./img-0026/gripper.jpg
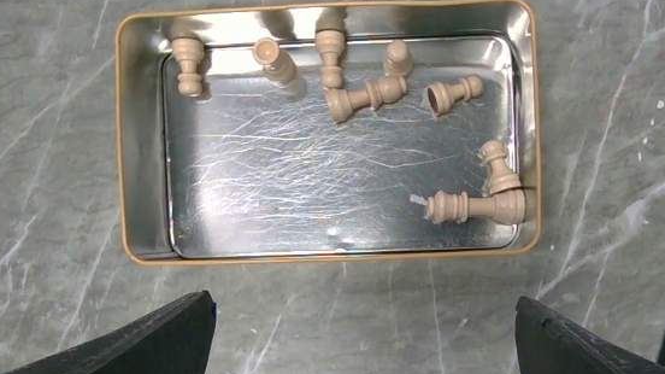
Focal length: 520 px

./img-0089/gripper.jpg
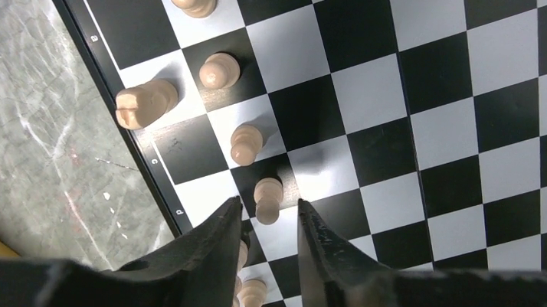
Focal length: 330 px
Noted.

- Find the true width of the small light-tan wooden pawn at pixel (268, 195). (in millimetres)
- 15 millimeters
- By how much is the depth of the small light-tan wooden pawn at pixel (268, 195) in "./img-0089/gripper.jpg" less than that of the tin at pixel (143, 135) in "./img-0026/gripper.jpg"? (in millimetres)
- 97 millimeters
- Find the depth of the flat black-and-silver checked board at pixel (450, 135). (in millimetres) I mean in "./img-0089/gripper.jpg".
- 169 millimeters
